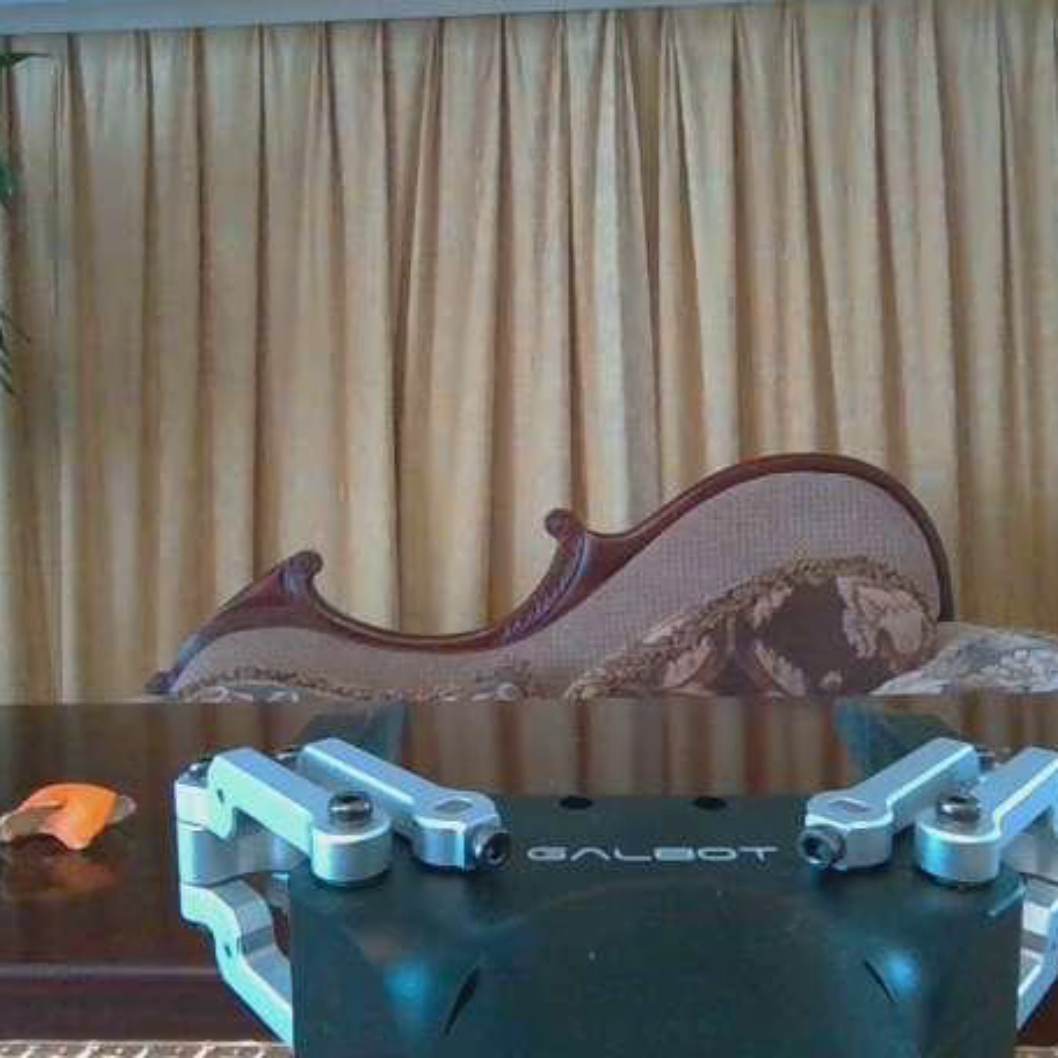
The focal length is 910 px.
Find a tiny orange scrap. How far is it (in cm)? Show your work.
Location: (66, 815)
Edge pixels: (67, 783), (67, 850)
Size in pixels = 850 − 783 = 67 px
Actual size ≈ 3.2 cm
Distance from the camera = focal length × actual size ÷ size in pixels = 910 × 3.2 ÷ 67 = 43.5 cm
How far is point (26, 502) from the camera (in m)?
2.539
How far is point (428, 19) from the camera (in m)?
2.514
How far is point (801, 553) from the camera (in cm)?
184.6
